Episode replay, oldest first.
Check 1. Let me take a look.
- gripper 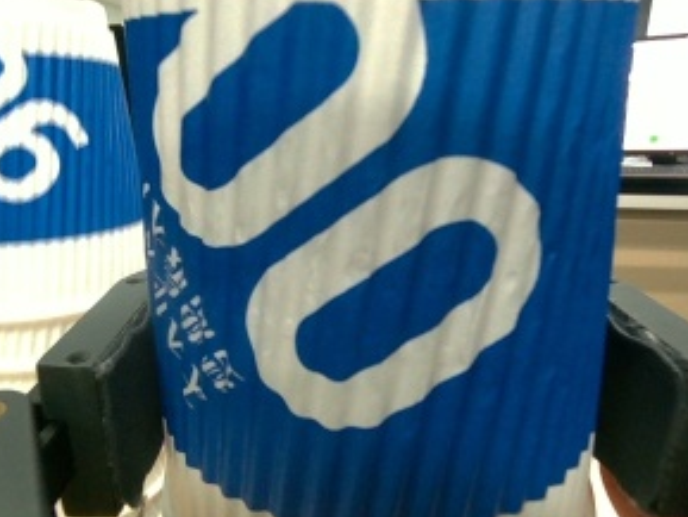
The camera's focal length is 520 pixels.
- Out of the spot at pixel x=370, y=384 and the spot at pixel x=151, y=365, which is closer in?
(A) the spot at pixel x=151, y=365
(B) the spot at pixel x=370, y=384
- B
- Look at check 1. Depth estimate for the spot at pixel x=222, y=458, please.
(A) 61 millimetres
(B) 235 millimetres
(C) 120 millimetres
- A
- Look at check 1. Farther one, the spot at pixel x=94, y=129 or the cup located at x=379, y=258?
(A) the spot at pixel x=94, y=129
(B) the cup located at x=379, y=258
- A
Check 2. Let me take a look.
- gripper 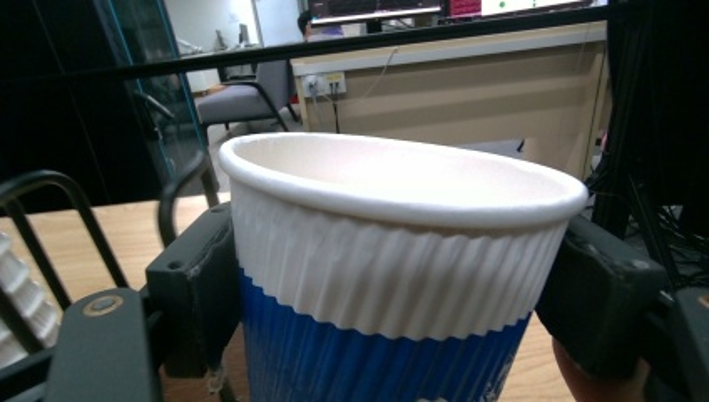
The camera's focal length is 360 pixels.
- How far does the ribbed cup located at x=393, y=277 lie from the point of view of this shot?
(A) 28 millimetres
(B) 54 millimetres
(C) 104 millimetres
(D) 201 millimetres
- B
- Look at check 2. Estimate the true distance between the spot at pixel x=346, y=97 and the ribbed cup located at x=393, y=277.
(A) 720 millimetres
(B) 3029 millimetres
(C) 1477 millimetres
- C
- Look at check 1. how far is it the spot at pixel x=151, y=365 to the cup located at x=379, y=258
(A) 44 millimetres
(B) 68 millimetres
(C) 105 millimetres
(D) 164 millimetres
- A
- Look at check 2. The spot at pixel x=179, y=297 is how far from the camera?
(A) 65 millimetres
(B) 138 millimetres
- A
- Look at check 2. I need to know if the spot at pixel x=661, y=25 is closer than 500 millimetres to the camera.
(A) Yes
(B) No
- B
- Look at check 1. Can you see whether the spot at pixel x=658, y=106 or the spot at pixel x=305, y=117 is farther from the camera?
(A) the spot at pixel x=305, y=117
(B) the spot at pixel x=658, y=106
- B
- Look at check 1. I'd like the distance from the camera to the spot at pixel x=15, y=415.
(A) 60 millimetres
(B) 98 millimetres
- A
